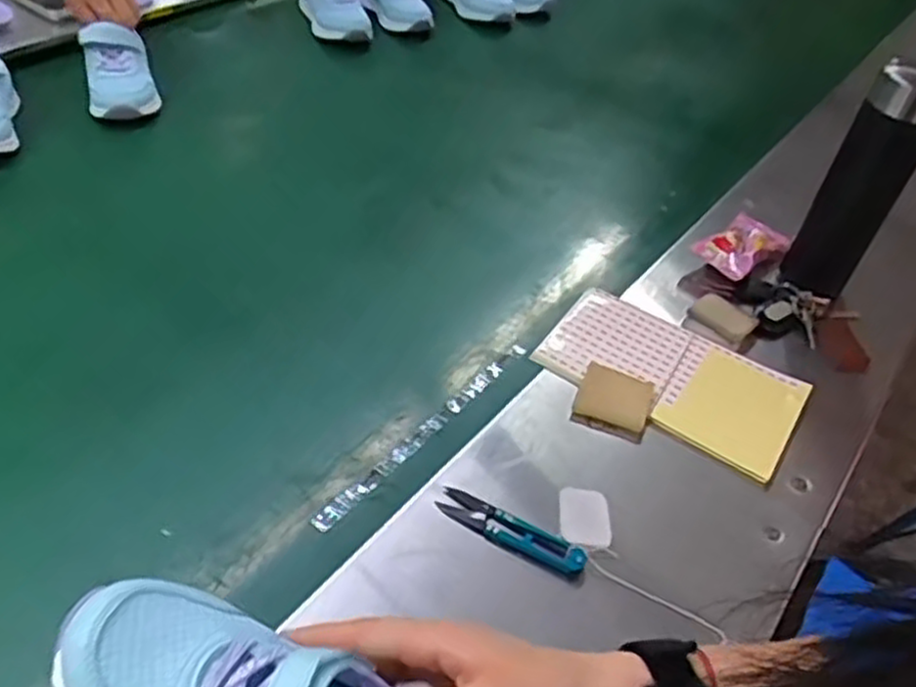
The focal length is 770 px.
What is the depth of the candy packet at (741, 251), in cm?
80.4
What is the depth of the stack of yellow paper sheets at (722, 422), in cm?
64.9
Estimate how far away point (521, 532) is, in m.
0.530
